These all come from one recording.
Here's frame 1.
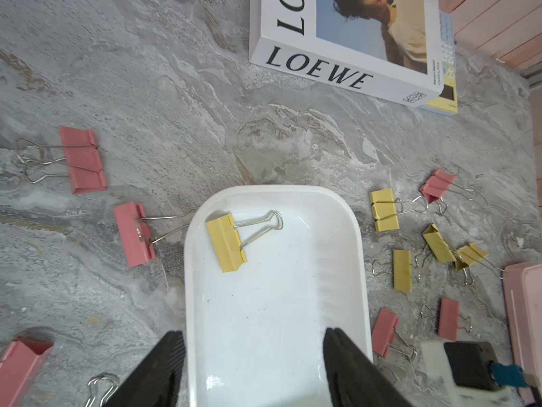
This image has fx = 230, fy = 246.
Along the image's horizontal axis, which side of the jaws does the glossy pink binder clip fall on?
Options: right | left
left

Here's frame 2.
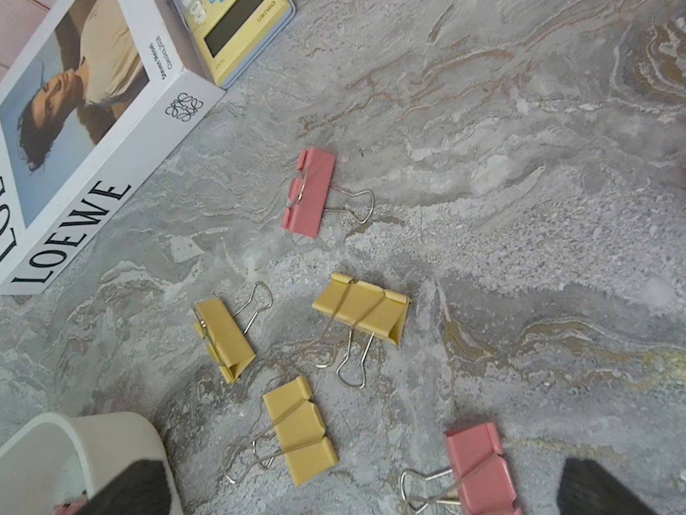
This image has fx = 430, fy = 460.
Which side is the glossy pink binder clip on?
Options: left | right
right

